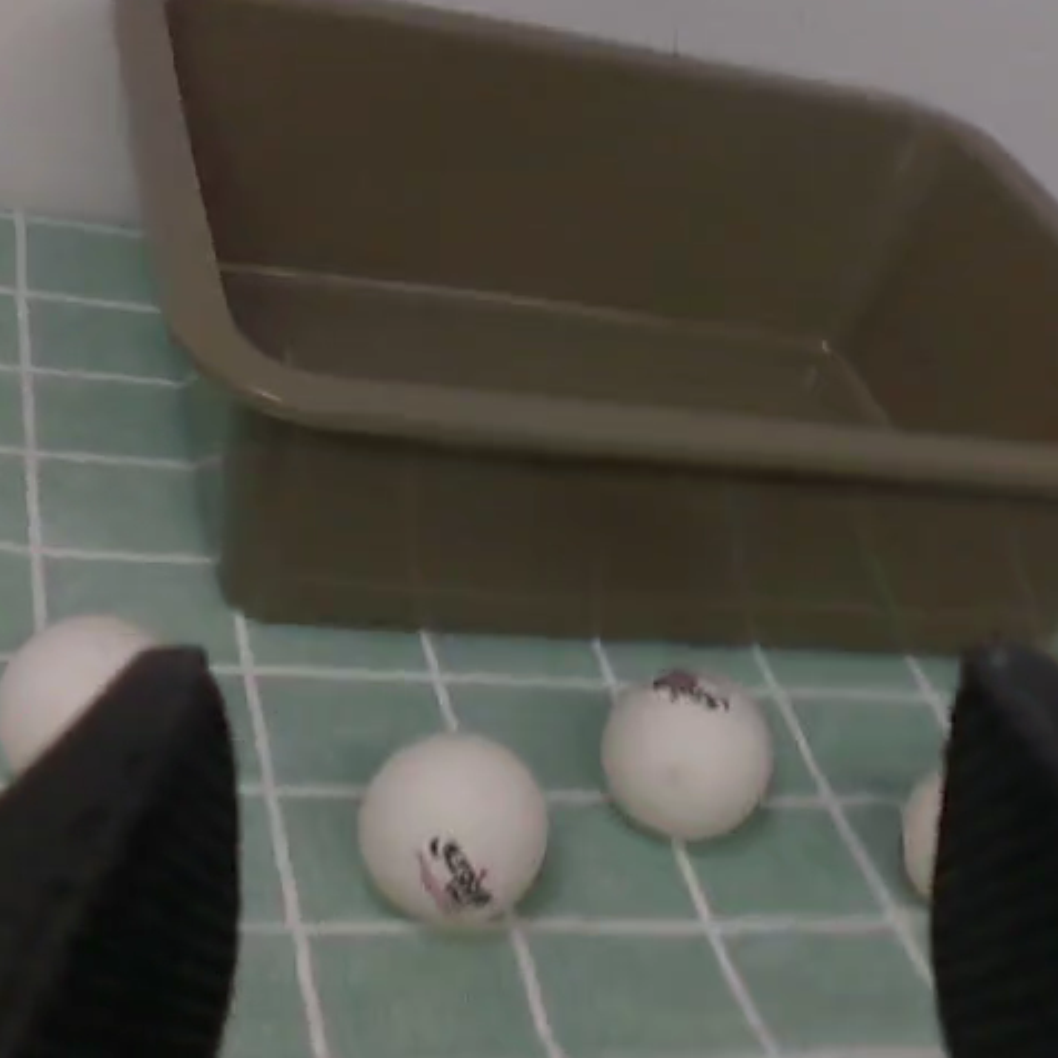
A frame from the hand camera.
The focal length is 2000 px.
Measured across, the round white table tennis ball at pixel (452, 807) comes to 4.0 centimeters.
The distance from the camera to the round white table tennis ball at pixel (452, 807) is 41.4 centimeters.
